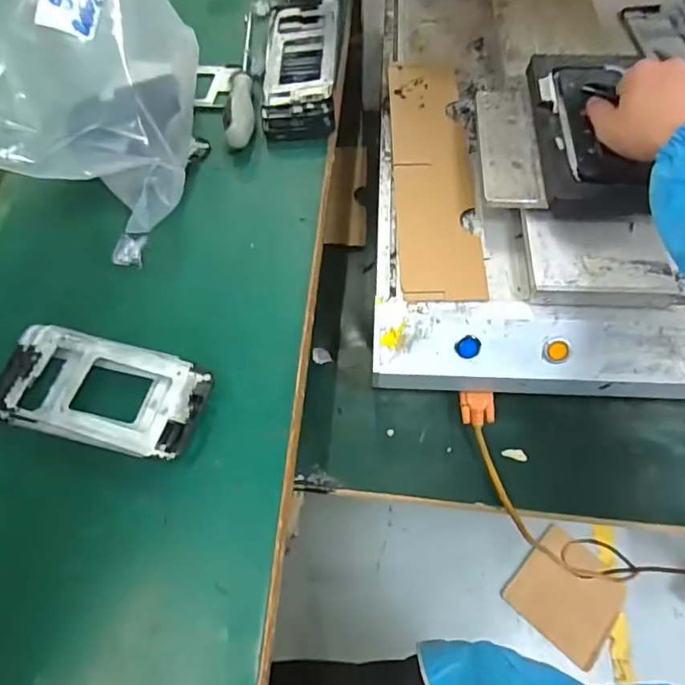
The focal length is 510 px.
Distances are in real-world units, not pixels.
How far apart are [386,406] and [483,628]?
697mm

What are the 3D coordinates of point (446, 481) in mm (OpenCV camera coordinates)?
(105, 139, 511)

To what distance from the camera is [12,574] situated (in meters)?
0.486

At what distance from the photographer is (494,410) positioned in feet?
1.690

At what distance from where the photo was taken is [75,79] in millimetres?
475

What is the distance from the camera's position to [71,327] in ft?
1.403

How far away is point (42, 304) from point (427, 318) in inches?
13.38

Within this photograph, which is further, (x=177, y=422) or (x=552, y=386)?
(x=552, y=386)

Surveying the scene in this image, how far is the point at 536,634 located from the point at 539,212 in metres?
0.857

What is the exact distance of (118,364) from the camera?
408 millimetres

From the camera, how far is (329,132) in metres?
0.524

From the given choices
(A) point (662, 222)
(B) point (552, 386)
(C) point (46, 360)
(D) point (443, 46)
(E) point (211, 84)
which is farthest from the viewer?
(D) point (443, 46)

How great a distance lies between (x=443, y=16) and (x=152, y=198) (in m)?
0.475

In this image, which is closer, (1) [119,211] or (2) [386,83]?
(1) [119,211]

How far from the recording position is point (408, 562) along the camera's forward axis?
41.31 inches

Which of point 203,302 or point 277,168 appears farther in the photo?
point 277,168

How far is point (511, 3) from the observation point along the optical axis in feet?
2.065

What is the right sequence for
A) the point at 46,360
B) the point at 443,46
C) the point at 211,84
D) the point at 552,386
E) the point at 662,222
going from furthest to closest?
the point at 443,46, the point at 211,84, the point at 552,386, the point at 46,360, the point at 662,222

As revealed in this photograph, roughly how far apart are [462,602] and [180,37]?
3.422ft

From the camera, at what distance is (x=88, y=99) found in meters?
0.492

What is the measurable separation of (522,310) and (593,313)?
2.42 inches

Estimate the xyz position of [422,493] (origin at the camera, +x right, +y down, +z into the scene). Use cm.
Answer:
(8.0, 15.1, 51.0)

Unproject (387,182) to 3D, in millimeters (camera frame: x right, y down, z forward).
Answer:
(48, -169, 533)
